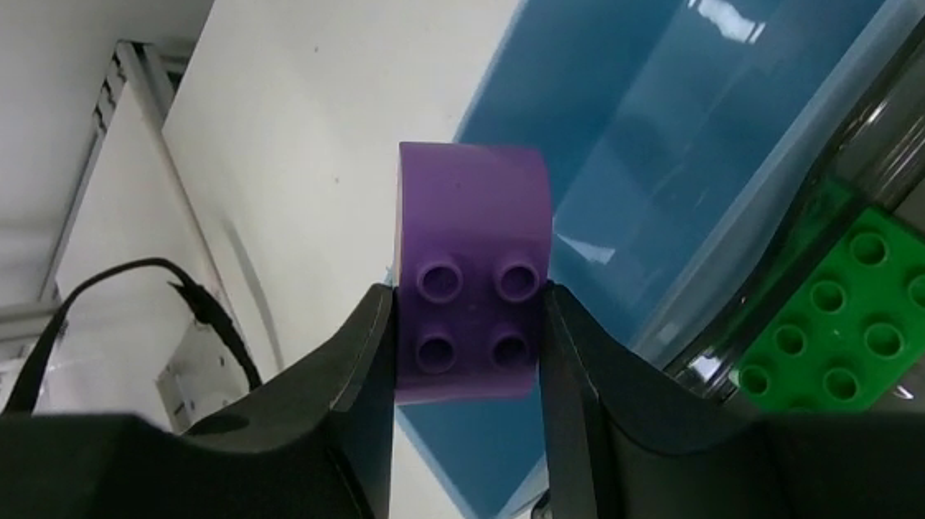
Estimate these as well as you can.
One person says the small green brick located at (879,300) is left of the purple brick located at (474,239) in the camera view; another says right. Which word did the correct person use: right or left?
A. right
B. left

A

Is the right half of the image free of the small green brick located at (879,300)?
A. yes
B. no

B

